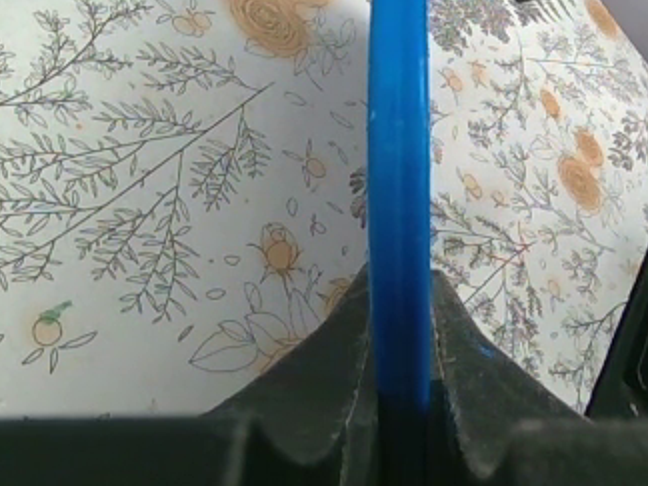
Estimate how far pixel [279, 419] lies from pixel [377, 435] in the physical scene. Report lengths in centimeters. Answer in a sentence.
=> Taking depth into account, pixel [377, 435] and pixel [279, 419] are 1.7 centimeters apart.
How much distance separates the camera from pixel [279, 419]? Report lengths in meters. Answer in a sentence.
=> Relative to the camera, pixel [279, 419] sits at a depth of 0.081 meters.
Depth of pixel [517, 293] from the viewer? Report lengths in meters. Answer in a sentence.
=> The z-distance from the camera to pixel [517, 293] is 0.373 meters.
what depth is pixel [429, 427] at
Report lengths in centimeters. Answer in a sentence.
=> The estimated depth of pixel [429, 427] from the camera is 9.4 centimeters.
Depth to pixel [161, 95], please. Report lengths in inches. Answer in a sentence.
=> In camera coordinates, pixel [161, 95] has a depth of 11.5 inches.
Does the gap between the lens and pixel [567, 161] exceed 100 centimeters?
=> No
